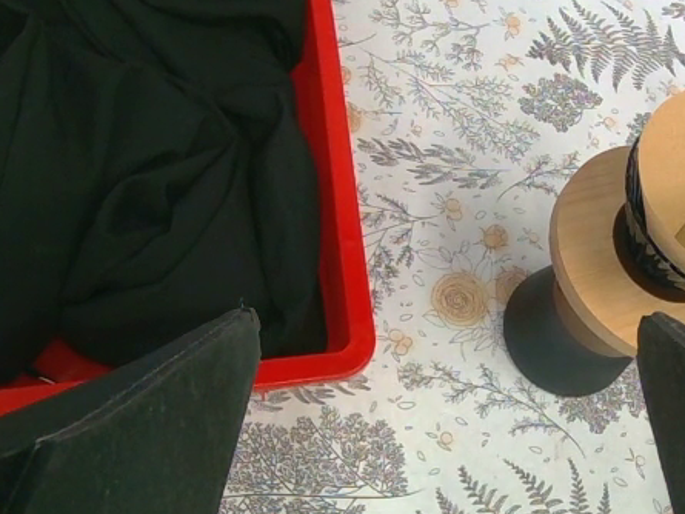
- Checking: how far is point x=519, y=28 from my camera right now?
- 54.8 cm or so.
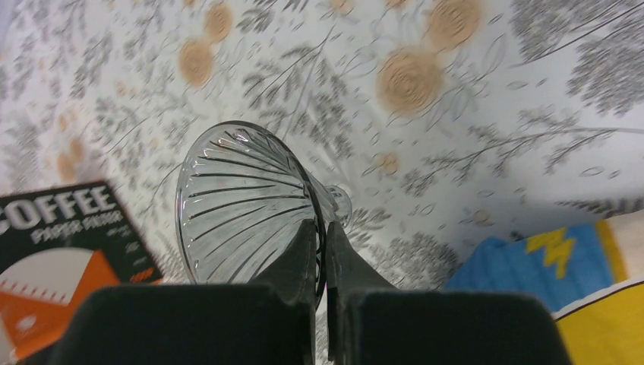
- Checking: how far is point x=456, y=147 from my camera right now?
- 19.7 cm or so.
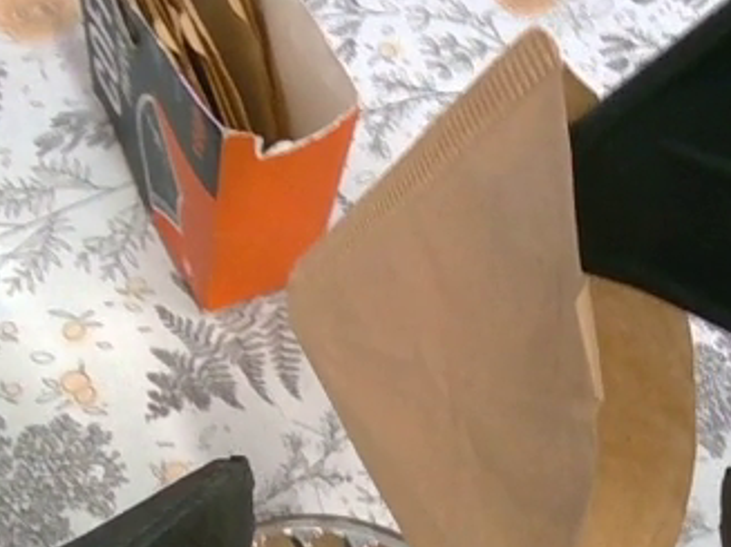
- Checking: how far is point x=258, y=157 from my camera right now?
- 35.1 cm or so.
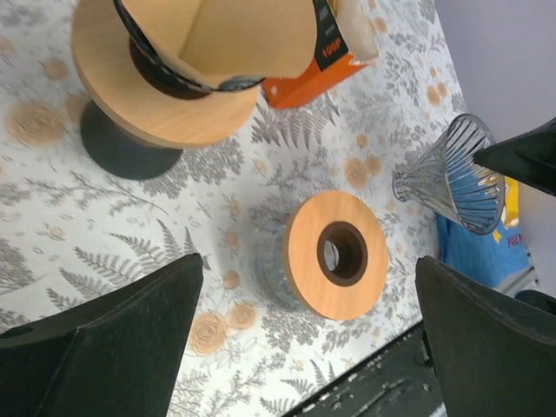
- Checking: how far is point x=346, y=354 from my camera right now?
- 45.3 cm or so.
